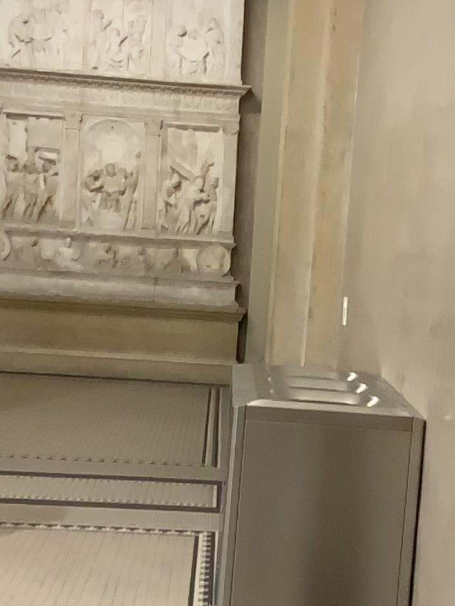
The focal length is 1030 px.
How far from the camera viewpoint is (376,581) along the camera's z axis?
305 centimetres

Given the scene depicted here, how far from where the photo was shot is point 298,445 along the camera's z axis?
9.95 feet

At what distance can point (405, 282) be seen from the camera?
12.4ft

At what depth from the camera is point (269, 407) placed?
3.03 meters

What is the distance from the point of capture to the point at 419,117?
3522mm

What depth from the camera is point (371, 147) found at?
14.8 feet
